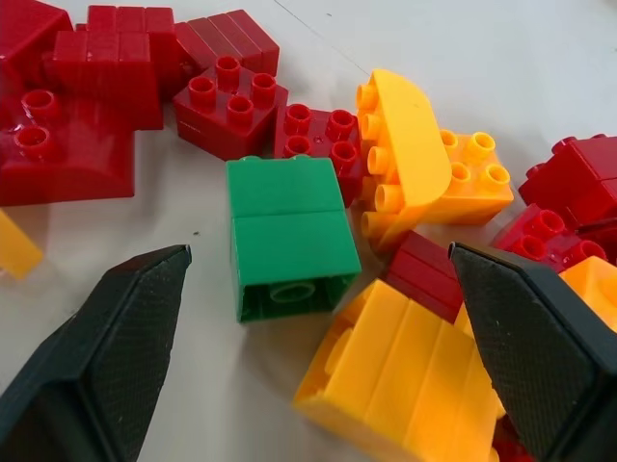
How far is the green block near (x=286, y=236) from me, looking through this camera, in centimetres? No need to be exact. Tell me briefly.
The distance from the camera to the green block near (x=286, y=236) is 10 centimetres.
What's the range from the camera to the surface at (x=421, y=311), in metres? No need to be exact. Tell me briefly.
The camera is separated from the surface at (x=421, y=311) by 0.10 metres.
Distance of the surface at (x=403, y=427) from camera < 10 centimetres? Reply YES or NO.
YES
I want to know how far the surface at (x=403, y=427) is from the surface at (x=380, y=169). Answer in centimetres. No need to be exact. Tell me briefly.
Going straight from the surface at (x=403, y=427) to the surface at (x=380, y=169) covers 7 centimetres.
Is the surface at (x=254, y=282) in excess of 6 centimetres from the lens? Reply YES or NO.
YES
